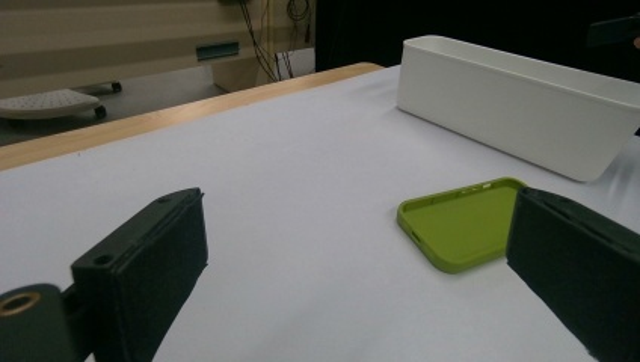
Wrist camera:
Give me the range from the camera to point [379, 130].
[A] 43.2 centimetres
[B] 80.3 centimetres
[A]
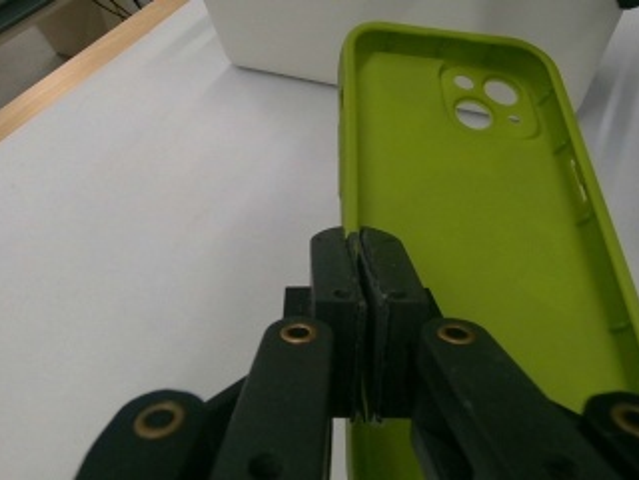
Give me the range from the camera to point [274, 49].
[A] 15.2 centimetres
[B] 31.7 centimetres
[B]
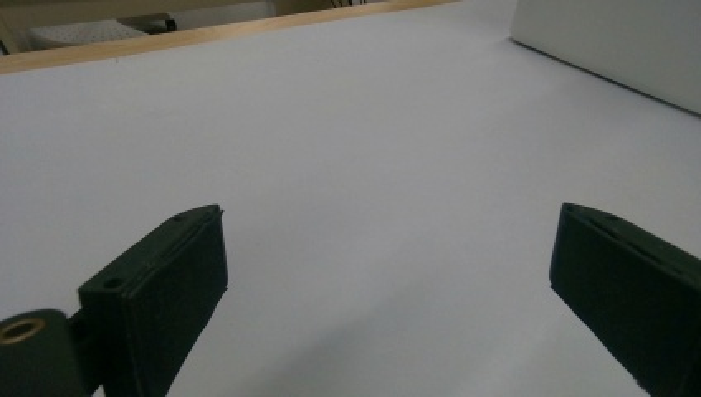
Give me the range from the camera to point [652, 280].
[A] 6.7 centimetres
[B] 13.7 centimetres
[A]
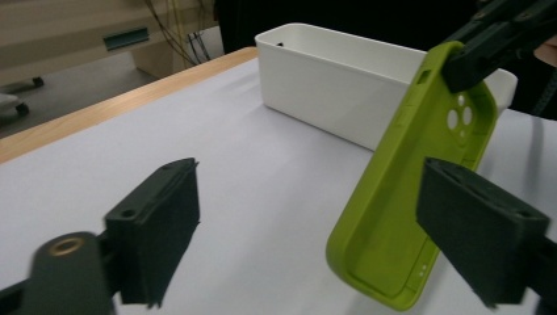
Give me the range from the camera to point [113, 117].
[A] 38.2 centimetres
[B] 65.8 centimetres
[A]
